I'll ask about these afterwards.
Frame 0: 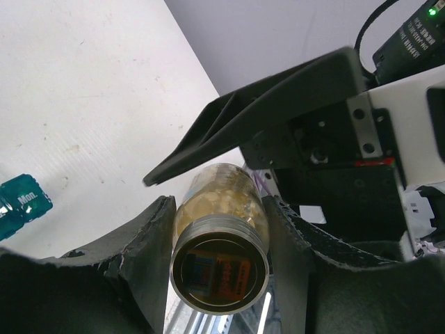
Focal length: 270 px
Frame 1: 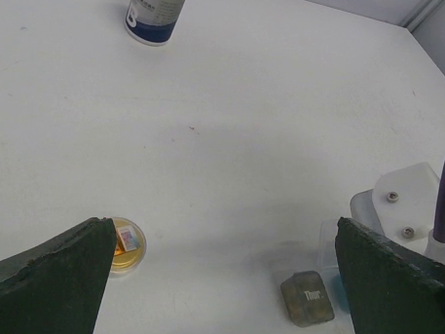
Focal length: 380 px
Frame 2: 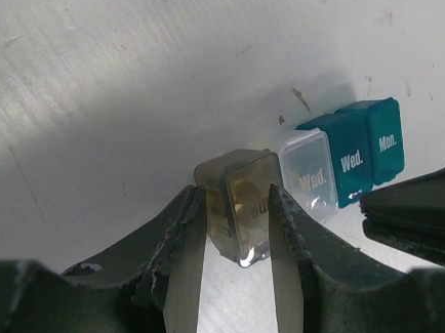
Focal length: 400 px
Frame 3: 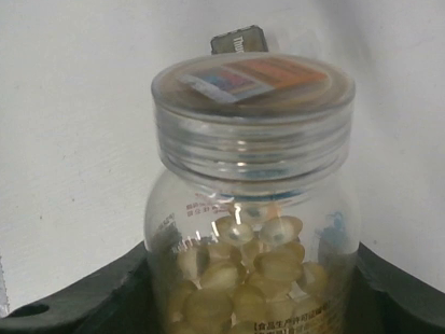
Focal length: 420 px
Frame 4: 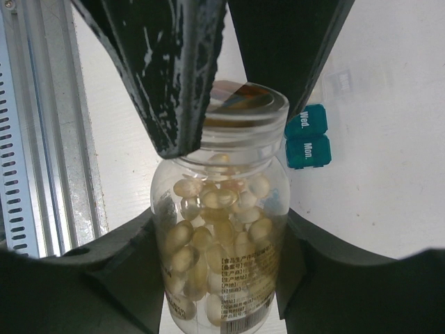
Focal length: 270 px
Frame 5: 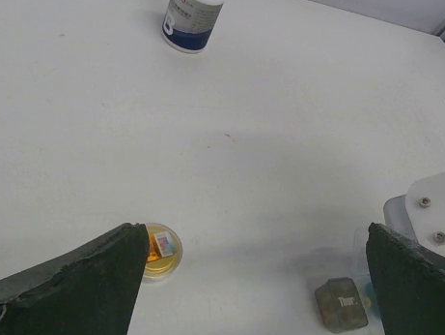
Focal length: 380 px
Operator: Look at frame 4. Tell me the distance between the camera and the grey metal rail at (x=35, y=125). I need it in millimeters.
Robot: 313 millimetres
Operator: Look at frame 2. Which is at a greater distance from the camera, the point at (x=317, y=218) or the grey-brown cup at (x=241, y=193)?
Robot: the point at (x=317, y=218)
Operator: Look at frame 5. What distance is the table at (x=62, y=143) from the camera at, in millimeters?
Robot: 296 millimetres
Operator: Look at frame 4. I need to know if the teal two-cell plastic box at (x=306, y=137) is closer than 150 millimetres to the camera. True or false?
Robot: false
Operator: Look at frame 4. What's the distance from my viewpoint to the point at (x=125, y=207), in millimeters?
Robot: 292 millimetres
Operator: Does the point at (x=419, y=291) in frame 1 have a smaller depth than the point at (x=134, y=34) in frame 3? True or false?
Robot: true
